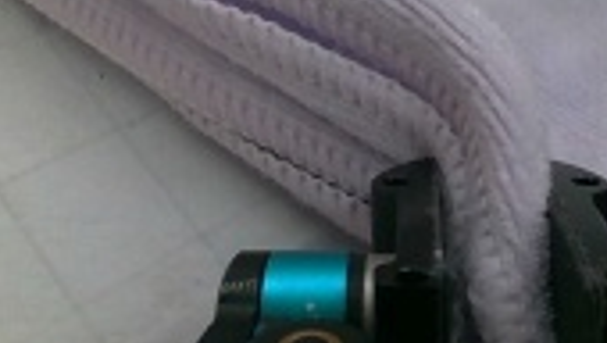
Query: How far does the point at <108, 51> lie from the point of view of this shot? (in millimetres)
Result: Around 123 mm
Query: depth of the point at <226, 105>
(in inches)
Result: Around 4.1 in
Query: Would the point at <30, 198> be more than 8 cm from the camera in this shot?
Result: Yep
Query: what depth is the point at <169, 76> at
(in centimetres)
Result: Around 11.2 cm
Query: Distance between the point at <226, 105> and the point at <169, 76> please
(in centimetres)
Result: Around 1.2 cm
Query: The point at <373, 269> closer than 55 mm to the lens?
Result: Nope
